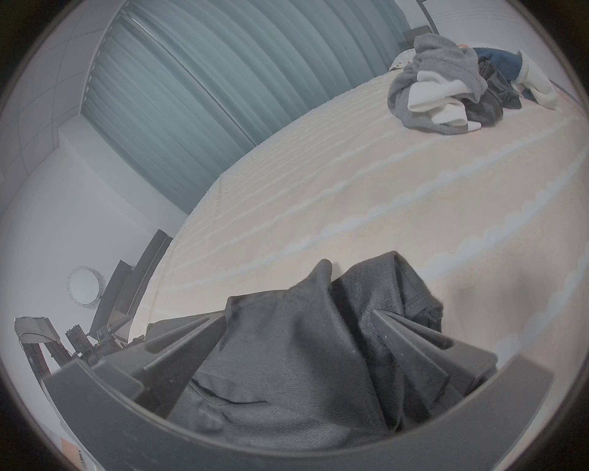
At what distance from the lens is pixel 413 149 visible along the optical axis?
0.557 ft

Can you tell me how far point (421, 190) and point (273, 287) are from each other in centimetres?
19.1

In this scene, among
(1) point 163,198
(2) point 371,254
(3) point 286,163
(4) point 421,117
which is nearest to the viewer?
(2) point 371,254

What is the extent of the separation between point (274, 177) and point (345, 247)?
0.308 m

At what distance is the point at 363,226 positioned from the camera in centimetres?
15.4

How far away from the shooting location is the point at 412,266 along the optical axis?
0.342 ft

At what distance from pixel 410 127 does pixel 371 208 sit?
0.635 feet

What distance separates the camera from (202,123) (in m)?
1.166

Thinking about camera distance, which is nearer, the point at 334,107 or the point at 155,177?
the point at 334,107

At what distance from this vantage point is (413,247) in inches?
4.38

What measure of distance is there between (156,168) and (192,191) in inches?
22.97

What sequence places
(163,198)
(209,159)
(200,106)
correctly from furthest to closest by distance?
(163,198), (209,159), (200,106)

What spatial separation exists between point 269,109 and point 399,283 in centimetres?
146.0

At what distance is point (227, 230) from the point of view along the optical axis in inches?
14.28

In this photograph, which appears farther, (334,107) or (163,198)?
(163,198)

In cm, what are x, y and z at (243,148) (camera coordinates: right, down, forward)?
(-47.5, -82.1, 135.3)

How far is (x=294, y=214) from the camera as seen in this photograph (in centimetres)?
23.9

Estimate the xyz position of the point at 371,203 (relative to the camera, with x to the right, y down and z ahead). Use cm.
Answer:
(8.6, -3.5, 16.4)

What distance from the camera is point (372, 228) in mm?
146

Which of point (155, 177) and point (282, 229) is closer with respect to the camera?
point (282, 229)

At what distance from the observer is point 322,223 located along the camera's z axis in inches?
7.56

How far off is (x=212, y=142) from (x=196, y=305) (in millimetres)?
1614

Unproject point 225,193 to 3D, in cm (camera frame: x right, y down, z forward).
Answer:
(-29.4, -18.2, 64.4)
